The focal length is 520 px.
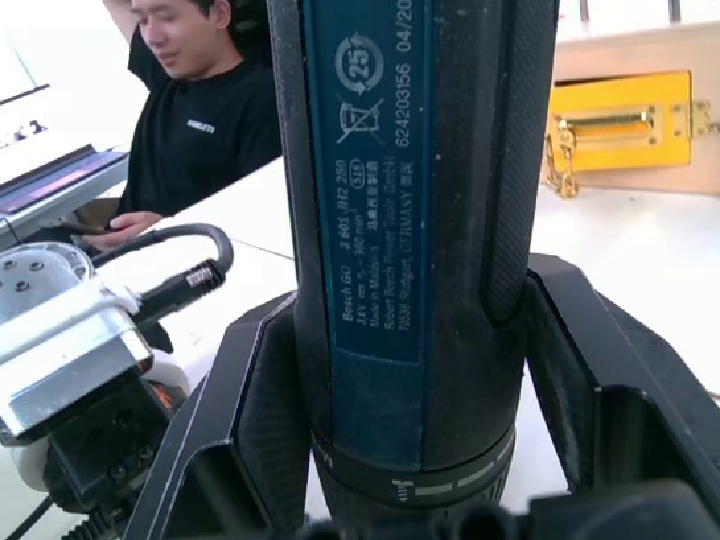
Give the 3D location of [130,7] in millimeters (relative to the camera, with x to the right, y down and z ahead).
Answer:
(-392, -449, 869)

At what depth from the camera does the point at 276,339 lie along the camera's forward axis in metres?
0.080

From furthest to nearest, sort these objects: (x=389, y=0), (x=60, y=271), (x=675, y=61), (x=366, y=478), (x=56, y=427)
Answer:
1. (x=675, y=61)
2. (x=60, y=271)
3. (x=56, y=427)
4. (x=366, y=478)
5. (x=389, y=0)

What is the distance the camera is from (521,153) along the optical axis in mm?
63

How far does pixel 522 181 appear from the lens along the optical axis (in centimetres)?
6.5

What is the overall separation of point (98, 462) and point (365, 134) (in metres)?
0.138

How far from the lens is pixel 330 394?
7.9cm

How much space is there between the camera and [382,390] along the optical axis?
0.074 m

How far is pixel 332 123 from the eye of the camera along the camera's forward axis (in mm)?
60

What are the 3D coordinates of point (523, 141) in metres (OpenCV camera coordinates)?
(0.020, -0.016, 0.063)

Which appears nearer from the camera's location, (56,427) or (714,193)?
(56,427)

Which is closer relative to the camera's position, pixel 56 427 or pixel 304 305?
pixel 304 305

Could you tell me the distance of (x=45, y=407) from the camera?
13.1cm

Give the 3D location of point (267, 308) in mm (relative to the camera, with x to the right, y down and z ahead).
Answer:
(-15, 6, 86)

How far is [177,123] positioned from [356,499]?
96.7 centimetres

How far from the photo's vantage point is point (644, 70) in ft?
1.193

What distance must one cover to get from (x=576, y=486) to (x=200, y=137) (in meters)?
0.964

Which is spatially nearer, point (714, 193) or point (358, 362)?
point (358, 362)

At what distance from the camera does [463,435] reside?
0.078m

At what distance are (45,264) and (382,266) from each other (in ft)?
0.680

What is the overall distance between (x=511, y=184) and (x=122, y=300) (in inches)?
4.84

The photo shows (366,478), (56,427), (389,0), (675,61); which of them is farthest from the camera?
(675,61)
